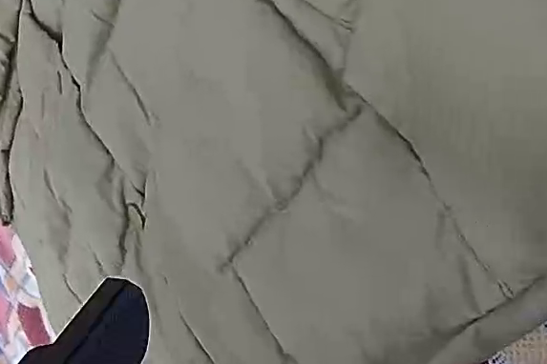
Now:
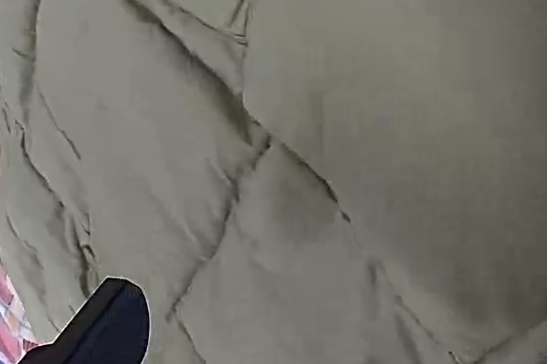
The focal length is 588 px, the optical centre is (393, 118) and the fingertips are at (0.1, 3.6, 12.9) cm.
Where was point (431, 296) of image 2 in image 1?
[494, 234]
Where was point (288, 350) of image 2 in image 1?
[350, 288]
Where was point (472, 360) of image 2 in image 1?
[520, 290]
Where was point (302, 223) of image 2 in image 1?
[381, 177]
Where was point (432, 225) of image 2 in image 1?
[503, 181]
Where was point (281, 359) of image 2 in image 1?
[340, 298]
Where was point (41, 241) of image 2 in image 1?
[83, 200]
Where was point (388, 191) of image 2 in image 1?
[466, 153]
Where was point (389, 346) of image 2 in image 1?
[449, 280]
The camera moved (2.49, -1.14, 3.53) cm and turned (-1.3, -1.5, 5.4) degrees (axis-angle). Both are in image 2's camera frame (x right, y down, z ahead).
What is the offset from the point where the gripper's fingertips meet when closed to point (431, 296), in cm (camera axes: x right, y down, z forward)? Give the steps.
Match in image 1: (494, 234)
Lens distortion: small
With the camera's turn undone = (494, 234) rotated by (1.3, 1.5, -5.4) degrees = (519, 210)
Parallax in x = 519 - 431 = 88 px
Pixels from centre = 519 - 393 = 126 px
Depth = (focal length * move right - pixels from centre * move ahead) / parallax = (588 * 2.49 - 126 * 3.53) / 88 = (1464.12 - 444.78) / 88 = 1019.34 / 88 = 11.6 cm
Right of the camera ≈ 0.8 cm
Down from the camera ≈ 3.7 cm
Offset = (right, down, depth) - fingertips = (0.8, 3.7, 11.6) - (0.1, 3.6, 12.9) = (0.7, 0.1, -1.3) cm
Between the fingers? yes
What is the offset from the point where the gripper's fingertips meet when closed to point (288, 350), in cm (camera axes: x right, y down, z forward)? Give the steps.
Match in image 1: (350, 288)
Lens distortion: large, but it mostly cancels out here
With the camera's turn undone = (350, 288) rotated by (1.3, 1.5, -5.4) degrees = (381, 276)
Parallax in x = 381 - 288 = 93 px
Pixels from centre = 381 - 393 = -12 px
Depth = (focal length * move right - pixels from centre * move ahead) / parallax = (588 * 2.49 - (-12) * 3.53) / 93 = (1464.12 - (-42.36)) / 93 = 1506.48 / 93 = 16.2 cm
Right of the camera ≈ -3.1 cm
Down from the camera ≈ 6.8 cm
Offset = (right, down, depth) - fingertips = (-3.1, 6.8, 16.2) - (0.1, 3.6, 12.9) = (-3.2, 3.2, 3.3) cm
Between the fingers? no
